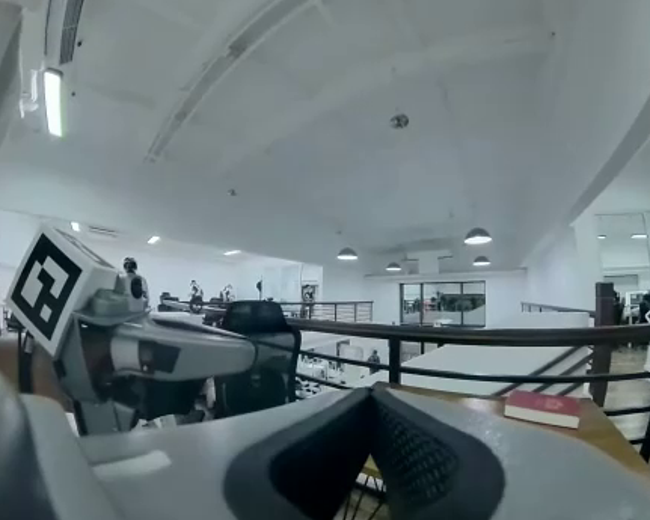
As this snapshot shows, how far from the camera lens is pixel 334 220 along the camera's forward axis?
524.4 centimetres

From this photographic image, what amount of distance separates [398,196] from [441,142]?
1.416 metres

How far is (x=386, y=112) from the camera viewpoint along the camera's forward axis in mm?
2480

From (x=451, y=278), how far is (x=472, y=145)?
3.897 meters

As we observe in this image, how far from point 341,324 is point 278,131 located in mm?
2817

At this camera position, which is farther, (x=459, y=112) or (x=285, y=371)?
(x=459, y=112)

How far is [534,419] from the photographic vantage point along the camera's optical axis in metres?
0.436

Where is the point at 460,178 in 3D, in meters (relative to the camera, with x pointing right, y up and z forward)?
(2.166, 1.397, 3.239)

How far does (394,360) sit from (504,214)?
14.753 ft

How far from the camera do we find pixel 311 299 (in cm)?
603.1

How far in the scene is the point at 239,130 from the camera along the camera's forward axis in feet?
9.749

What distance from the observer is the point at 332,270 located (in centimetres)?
635.2

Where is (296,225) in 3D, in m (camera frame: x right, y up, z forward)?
(-0.619, 0.742, 4.945)

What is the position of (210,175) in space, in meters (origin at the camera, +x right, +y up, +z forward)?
(-1.969, 1.434, 3.735)

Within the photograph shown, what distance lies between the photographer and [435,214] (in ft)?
14.336

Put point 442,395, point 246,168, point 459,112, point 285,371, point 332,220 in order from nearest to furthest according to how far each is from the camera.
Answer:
point 442,395
point 285,371
point 459,112
point 246,168
point 332,220

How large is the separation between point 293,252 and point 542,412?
5.340m

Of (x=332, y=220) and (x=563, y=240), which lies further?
(x=332, y=220)

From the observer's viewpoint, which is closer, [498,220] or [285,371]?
[285,371]

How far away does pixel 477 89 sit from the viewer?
1.865 metres

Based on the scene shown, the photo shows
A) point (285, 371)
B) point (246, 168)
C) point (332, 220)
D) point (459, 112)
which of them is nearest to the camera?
point (285, 371)

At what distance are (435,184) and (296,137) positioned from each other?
2.348m

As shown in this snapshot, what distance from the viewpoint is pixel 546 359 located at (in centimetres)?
145.4
